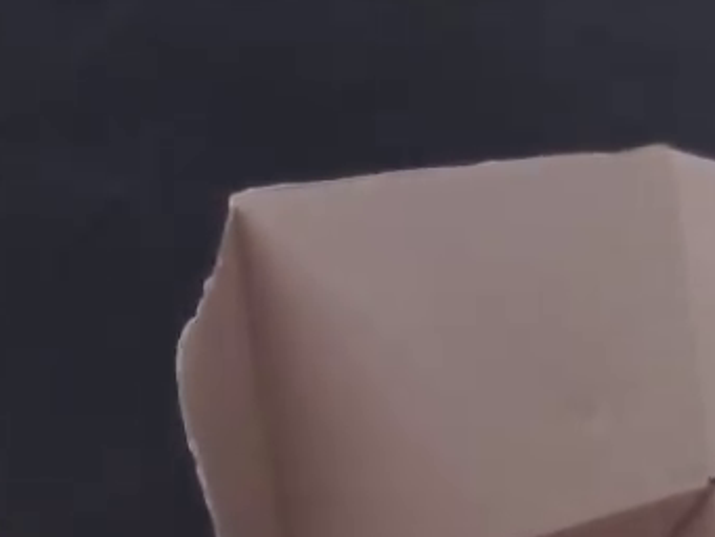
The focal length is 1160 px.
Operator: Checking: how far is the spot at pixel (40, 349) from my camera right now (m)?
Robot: 0.507
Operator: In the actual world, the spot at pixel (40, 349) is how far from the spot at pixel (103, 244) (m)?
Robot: 0.070
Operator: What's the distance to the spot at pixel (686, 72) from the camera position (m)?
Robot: 0.743
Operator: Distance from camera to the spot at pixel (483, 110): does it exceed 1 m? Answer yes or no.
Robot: no
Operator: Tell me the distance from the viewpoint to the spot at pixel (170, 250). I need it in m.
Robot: 0.560
